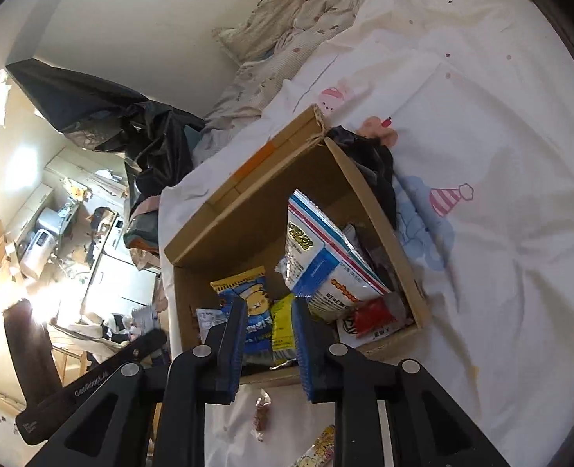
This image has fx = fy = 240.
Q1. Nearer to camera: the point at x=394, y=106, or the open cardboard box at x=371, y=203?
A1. open cardboard box at x=371, y=203

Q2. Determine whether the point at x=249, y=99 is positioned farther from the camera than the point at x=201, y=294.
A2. Yep

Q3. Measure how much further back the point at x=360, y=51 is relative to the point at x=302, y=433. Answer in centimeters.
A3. 21.8

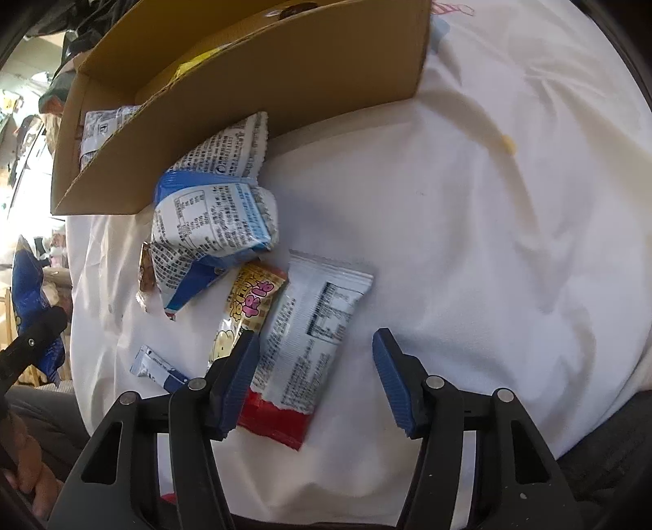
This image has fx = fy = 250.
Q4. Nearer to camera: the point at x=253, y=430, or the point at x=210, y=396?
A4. point at x=210, y=396

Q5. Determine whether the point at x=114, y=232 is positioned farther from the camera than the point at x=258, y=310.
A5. Yep

